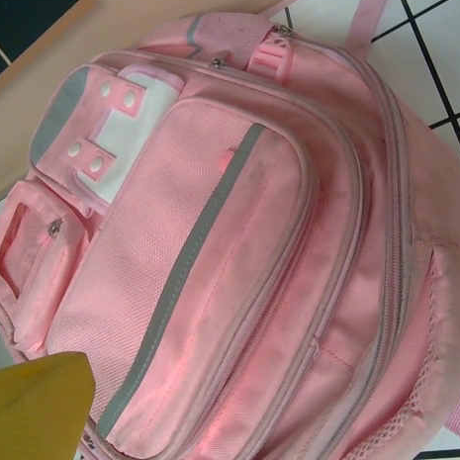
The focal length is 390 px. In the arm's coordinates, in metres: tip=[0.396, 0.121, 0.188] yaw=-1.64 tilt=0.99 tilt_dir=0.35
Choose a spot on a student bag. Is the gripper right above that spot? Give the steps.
Student bag: at (255, 283)
Going straight down, the gripper lands at: (416, 379)
Error right in the image ≈ -0.064 m
Error up in the image ≈ 0.049 m
Image right, in the arm's axes = (cos(yaw), sin(yaw)) = (cos(-1.64), sin(-1.64)) = (-0.069, -0.998)
Image up, in the arm's axes = (-sin(yaw), cos(yaw)) = (0.998, -0.069)
Move = error right × image right + error up × image up = -0.064 × (-0.069, -0.998) + 0.049 × (0.998, -0.069) = (0.053, 0.060) m
Target = tip + move = (0.396, 0.121) + (0.053, 0.060) = (0.449, 0.181) m
Length of the move = √(0.053² + 0.060²) = 0.080 m
Lined up (within 0.02 m)? 0.080 ≥ 0.02, so no
